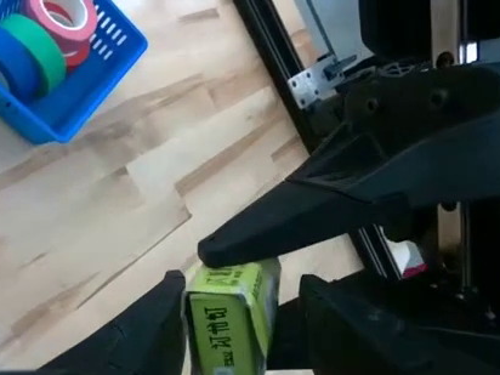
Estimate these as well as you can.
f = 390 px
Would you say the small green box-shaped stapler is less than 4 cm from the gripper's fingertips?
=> Yes.
